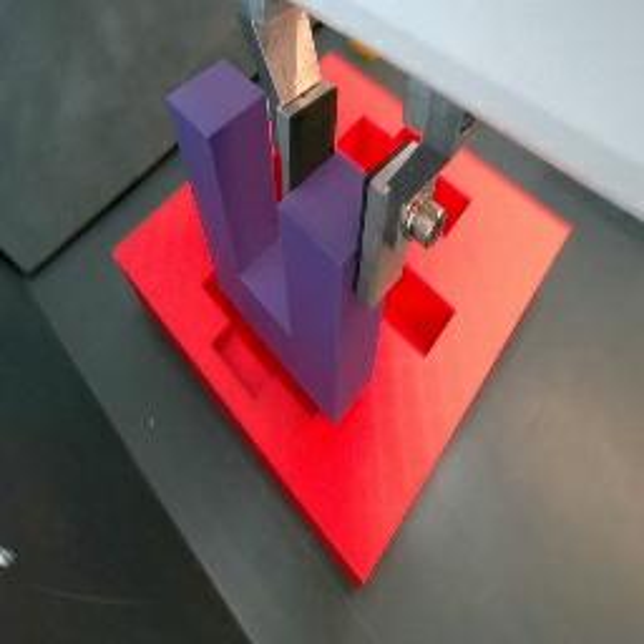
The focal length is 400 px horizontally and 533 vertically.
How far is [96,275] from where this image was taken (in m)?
0.336

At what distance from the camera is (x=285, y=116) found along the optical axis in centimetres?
13.0

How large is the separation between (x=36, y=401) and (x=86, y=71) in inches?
9.00

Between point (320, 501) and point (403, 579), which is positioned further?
point (403, 579)

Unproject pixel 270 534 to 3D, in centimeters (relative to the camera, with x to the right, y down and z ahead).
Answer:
(-2.8, 10.2, 25.4)

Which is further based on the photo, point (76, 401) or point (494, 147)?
point (494, 147)

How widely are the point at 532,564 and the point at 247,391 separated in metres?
0.196

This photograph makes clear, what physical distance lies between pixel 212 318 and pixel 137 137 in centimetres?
19.9

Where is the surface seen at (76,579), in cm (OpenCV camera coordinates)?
(-10.3, 8.3, 17.0)

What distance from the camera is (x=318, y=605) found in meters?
0.238

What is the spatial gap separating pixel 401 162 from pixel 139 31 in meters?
0.346

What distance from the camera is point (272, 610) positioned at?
0.780 ft

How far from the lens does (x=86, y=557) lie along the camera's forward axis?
0.600 feet

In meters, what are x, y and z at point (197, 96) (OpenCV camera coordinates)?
(-0.051, -0.074, 0.170)

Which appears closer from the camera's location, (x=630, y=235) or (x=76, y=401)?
(x=76, y=401)

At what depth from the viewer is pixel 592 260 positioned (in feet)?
1.077

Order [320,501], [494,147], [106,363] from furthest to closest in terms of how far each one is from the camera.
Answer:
[494,147] → [106,363] → [320,501]

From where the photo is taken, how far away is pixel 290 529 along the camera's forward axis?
255 mm

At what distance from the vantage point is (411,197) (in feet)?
0.369

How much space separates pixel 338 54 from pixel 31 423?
39.8 cm

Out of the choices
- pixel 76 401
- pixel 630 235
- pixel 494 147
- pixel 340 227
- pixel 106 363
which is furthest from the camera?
pixel 494 147

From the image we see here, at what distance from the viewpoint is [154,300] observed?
261 mm

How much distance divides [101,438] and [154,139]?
22.2 centimetres
